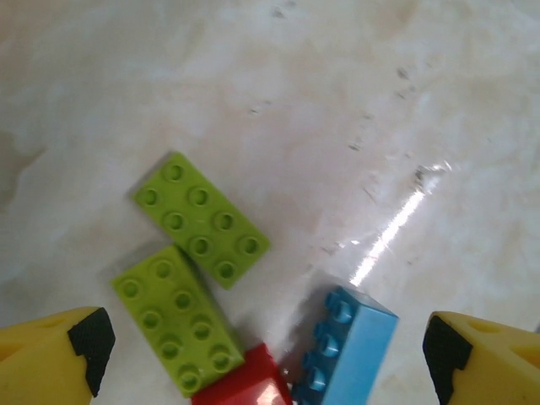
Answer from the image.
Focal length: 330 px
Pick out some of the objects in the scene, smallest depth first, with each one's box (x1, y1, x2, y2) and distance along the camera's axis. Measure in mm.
1. red toy brick: [192, 343, 293, 405]; 140 mm
2. blue toy brick: [293, 287, 398, 405]; 143 mm
3. green toy brick: [111, 246, 244, 397]; 147 mm
4. green toy brick: [134, 153, 270, 289]; 156 mm

